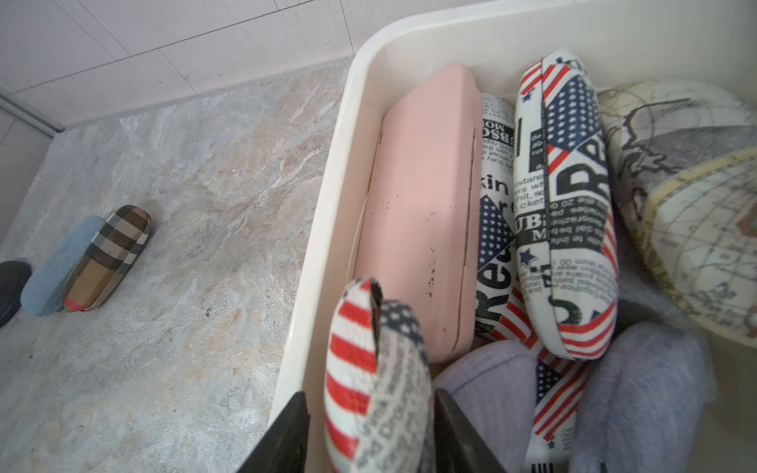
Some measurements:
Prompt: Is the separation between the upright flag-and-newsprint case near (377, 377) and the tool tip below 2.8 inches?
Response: yes

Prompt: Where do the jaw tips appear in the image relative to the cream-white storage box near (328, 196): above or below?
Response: below

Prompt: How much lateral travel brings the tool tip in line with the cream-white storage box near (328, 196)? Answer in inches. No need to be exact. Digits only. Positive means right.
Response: -1

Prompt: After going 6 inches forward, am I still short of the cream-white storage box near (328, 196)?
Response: no

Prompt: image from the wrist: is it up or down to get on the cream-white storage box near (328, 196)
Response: up

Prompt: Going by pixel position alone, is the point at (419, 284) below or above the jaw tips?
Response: above

